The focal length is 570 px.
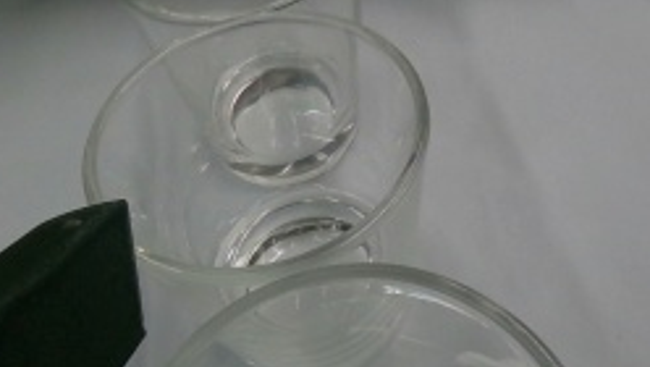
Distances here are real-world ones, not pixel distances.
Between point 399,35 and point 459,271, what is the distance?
12.1cm

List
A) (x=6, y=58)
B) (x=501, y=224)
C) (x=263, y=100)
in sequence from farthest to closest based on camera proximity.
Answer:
(x=6, y=58) → (x=263, y=100) → (x=501, y=224)

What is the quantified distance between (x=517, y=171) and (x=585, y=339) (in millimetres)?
65

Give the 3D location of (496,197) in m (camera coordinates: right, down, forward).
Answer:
(0.063, 0.005, 0.203)

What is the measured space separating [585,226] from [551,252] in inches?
0.65

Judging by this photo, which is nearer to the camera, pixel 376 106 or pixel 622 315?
pixel 622 315

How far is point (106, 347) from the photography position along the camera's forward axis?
0.082 metres

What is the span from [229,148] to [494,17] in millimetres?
135

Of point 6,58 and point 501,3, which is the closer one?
point 501,3

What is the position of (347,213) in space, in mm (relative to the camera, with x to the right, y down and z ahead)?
(8, 11, 203)

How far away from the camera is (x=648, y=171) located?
199 mm

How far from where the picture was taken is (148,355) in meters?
0.190

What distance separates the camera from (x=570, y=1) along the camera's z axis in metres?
0.255

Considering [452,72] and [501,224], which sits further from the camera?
[452,72]

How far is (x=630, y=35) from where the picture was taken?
0.238 metres

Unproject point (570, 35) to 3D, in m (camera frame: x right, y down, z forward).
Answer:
(0.108, -0.065, 0.243)

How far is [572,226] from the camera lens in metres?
0.192

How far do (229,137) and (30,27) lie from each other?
0.150 m

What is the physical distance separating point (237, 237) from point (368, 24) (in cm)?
12.4

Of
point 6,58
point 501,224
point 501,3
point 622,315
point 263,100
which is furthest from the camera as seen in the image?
point 6,58

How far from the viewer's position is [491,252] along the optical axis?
0.627 ft

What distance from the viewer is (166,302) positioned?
19.9 centimetres

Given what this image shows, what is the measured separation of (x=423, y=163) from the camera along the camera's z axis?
0.704 ft
